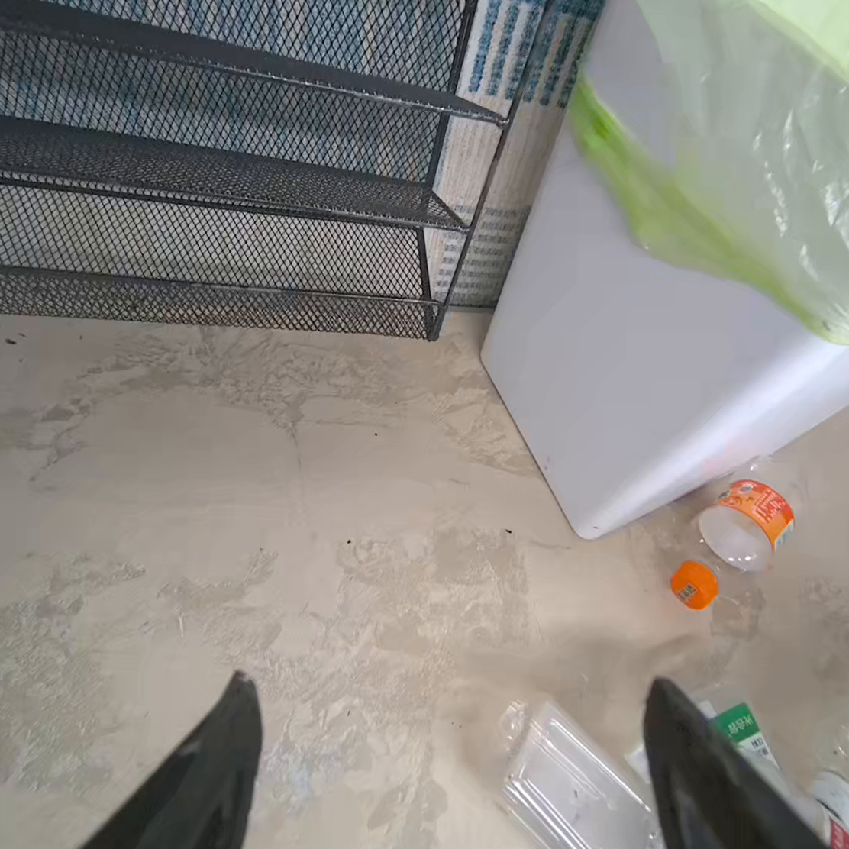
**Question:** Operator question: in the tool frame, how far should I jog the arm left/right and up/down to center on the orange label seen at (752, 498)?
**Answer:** 249 mm to the right; 160 mm down

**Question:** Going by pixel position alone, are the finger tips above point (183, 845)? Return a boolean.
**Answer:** True

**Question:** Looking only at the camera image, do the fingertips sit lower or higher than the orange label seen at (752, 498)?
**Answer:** Lower

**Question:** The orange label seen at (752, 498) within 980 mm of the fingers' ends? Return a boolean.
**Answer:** True

